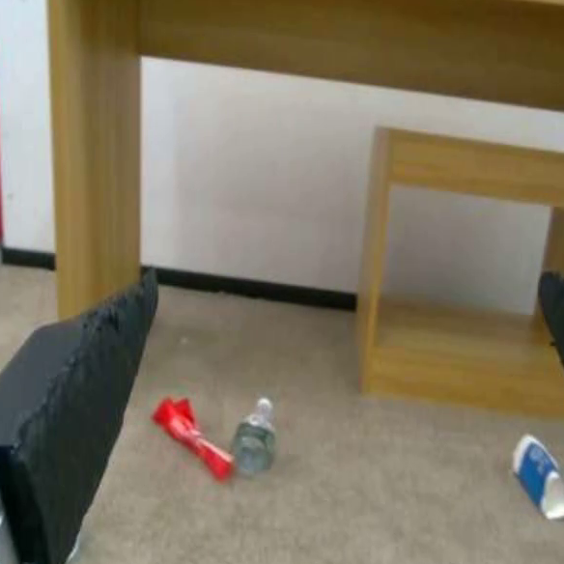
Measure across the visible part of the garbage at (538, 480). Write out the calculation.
Physical span ≈ 6.8 cm
Edges: (525, 489), (558, 468)
Apparent span = √((558 − 525)² + (489 − 468)²) = 39 px
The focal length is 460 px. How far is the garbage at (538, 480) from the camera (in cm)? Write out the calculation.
Distance = focal length × physical span / apparent span = 460 × 6.8 / 39 = 80.2 cm
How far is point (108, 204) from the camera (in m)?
1.094
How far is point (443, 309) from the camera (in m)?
1.409
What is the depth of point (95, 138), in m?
1.004
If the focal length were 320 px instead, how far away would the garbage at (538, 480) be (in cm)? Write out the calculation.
Distance = focal length × physical span / apparent span = 320 × 6.8 / 39 = 55.8 cm
